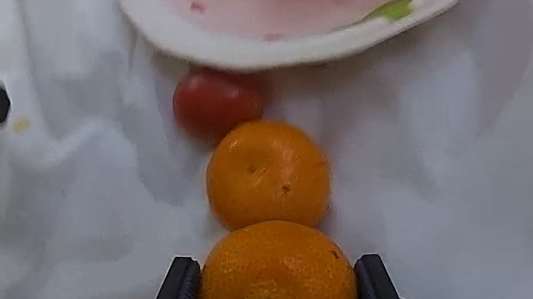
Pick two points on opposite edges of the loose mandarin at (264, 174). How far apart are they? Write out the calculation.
Real span ≈ 4.3 cm
Edges: (205, 176), (330, 172)
Apparent span = √((330 − 205)² + (176 − 172)²) = 125 px
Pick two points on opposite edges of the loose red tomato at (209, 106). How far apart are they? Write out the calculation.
Real span ≈ 3.7 cm
Edges: (172, 102), (263, 113)
Apparent span = √((263 − 172)² + (113 − 102)²) = 92 px
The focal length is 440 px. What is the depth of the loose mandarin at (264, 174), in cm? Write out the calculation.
Depth = focal length × real span ÷ apparent span = 440 × 4.3 ÷ 125 = 15.1 cm
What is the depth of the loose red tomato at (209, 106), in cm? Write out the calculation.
Depth = focal length × real span ÷ apparent span = 440 × 3.7 ÷ 92 = 17.7 cm
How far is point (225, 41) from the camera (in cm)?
16.7
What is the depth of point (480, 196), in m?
0.132
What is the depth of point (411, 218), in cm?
14.1
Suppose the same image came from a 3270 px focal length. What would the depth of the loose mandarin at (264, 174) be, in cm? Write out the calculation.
Depth = focal length × real span ÷ apparent span = 3270 × 4.3 ÷ 125 = 112.5 cm
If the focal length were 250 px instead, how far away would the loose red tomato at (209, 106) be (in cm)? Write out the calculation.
Depth = focal length × real span ÷ apparent span = 250 × 3.7 ÷ 92 = 10.1 cm
